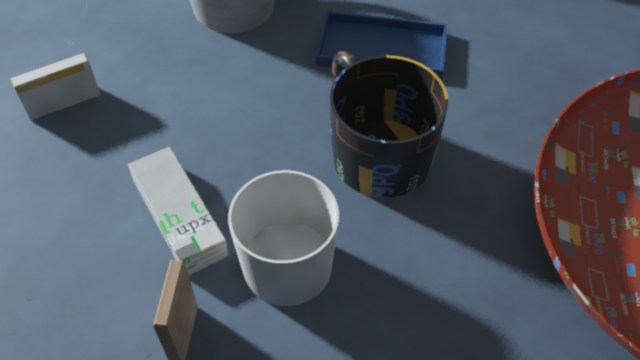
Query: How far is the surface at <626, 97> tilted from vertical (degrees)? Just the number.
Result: 51
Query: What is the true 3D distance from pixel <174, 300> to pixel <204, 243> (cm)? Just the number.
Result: 6.4
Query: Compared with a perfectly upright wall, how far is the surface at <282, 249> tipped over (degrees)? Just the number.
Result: 90
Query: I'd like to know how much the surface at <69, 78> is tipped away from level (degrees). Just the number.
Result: 90
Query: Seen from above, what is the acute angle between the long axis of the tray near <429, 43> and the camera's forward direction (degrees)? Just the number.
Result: 81
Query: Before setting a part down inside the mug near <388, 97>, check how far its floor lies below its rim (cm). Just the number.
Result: 5.8
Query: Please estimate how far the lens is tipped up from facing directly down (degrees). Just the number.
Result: 36
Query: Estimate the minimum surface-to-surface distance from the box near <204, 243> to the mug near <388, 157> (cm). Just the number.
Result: 8.9
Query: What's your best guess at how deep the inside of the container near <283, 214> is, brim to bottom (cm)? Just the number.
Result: 4.9
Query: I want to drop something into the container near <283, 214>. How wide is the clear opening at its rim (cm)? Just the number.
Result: 5.8
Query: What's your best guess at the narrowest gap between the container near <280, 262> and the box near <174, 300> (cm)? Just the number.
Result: 2.9
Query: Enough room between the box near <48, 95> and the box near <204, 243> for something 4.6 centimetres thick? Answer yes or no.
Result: yes
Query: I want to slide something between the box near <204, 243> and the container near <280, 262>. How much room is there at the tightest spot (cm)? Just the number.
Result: 0.9
